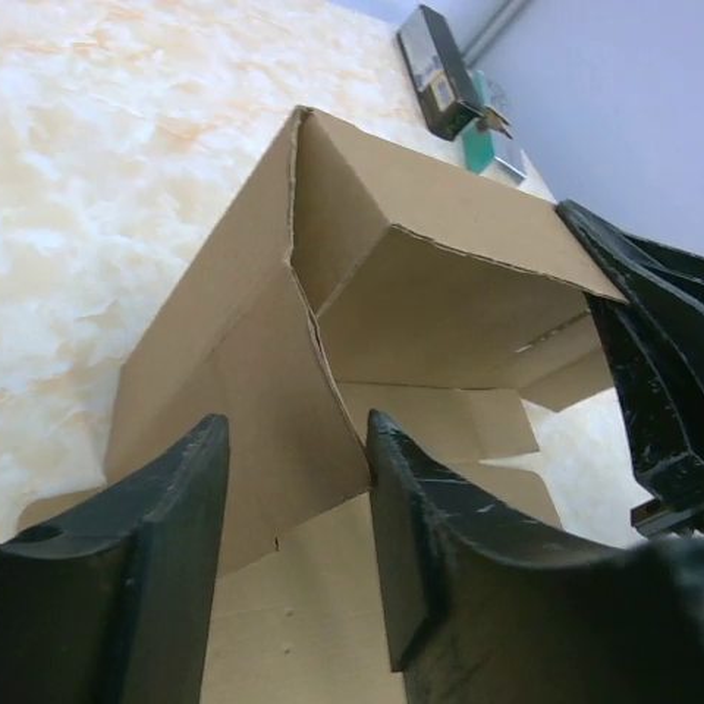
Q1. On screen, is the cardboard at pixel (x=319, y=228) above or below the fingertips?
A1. above

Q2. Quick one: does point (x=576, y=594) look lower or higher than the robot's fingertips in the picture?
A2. lower

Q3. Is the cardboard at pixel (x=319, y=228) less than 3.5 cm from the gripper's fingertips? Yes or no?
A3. no

